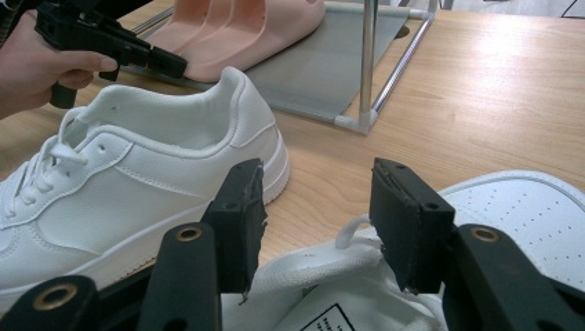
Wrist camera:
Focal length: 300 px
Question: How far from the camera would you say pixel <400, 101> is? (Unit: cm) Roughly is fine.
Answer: 32 cm.

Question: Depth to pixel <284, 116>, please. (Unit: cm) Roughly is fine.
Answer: 33 cm.

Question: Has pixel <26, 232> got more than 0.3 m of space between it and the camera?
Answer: No.

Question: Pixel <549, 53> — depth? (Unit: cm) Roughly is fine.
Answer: 34 cm.

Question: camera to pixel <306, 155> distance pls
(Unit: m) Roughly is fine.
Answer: 0.28 m.

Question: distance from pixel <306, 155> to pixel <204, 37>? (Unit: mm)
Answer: 255 mm.

